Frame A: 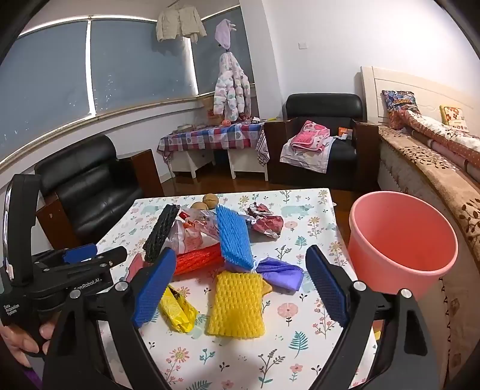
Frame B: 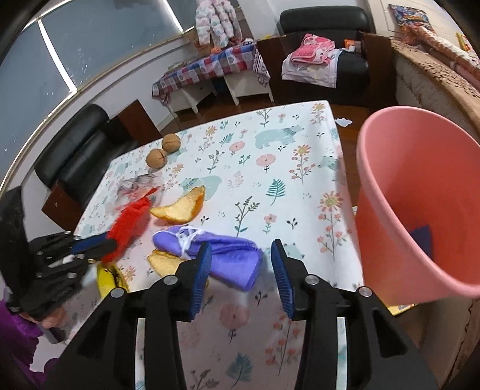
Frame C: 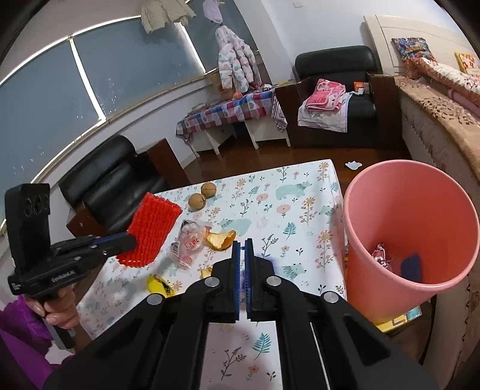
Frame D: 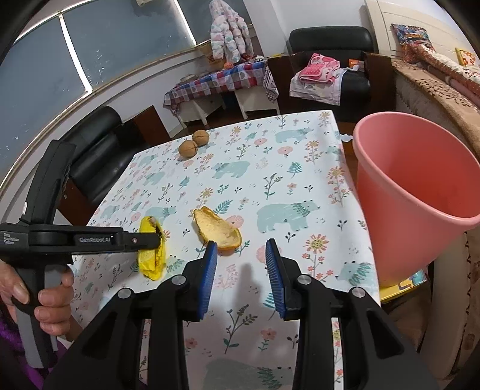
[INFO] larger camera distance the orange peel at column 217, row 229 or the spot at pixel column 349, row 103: The spot at pixel column 349, row 103.
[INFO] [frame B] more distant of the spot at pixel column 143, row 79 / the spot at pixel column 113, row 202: The spot at pixel column 143, row 79.
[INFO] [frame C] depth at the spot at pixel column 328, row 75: 1.24 m.
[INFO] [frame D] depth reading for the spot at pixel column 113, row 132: 1.21 m.
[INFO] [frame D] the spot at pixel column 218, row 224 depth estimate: 0.19 m.
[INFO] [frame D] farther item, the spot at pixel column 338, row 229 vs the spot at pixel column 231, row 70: The spot at pixel column 231, row 70.
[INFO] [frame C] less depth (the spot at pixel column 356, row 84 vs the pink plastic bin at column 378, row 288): The pink plastic bin at column 378, row 288.
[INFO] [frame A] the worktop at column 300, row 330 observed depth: 0.15 m.
